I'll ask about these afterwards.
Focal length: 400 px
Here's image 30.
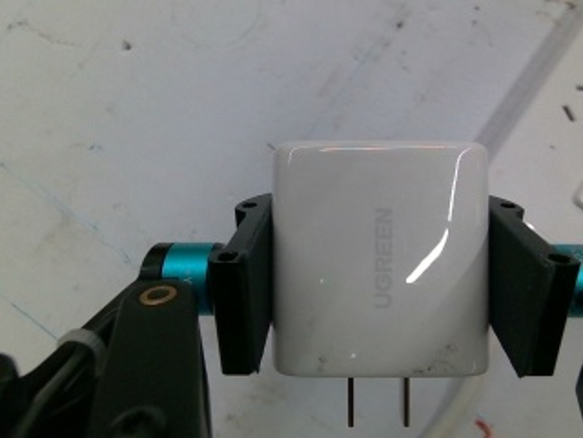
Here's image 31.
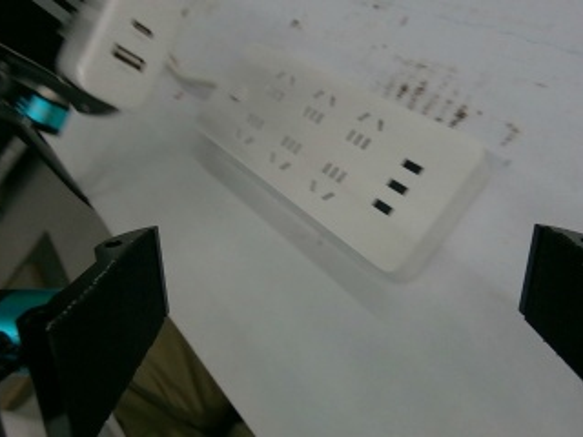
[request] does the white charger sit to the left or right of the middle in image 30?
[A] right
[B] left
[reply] A
